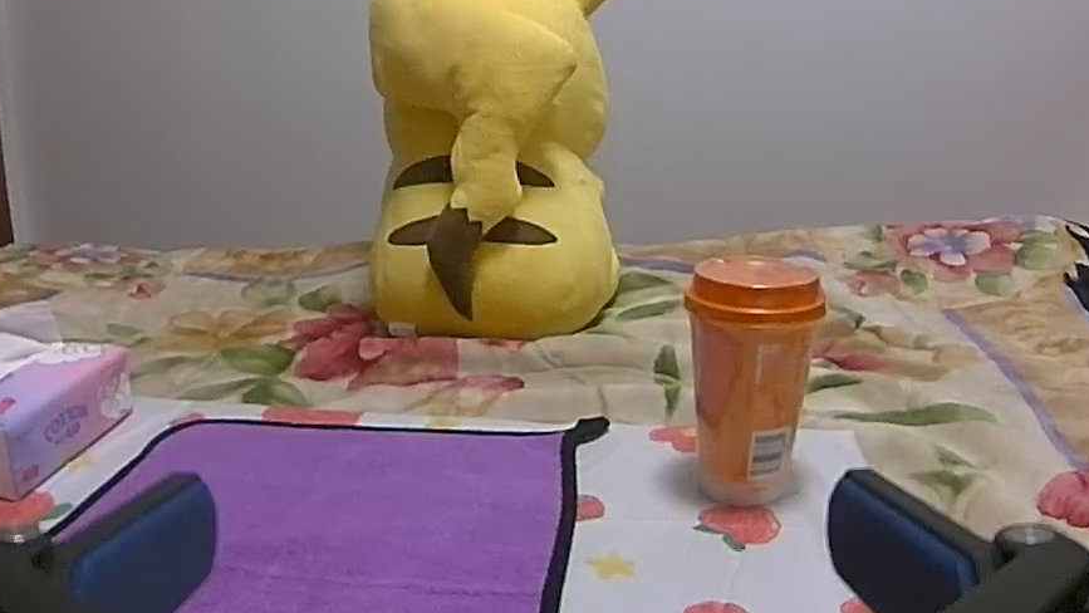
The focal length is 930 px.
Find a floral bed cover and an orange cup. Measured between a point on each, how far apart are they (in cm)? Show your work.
Floral bed cover: at (965, 364), depth ≈ 75.3 cm
Orange cup: at (756, 313), depth ≈ 48.9 cm
Difference across the image ≈ 26.9 cm
Depth difference = 75.3 - 48.9 = 26.4 cm
Distance = √(difference across the image² + depth difference²) = √(26.9² + 26.4²) = 37.7 cm
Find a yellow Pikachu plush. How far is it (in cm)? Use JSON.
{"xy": [491, 81], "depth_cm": 80.3}
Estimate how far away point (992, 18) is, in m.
1.692
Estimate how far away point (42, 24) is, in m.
1.912
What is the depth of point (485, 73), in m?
0.803
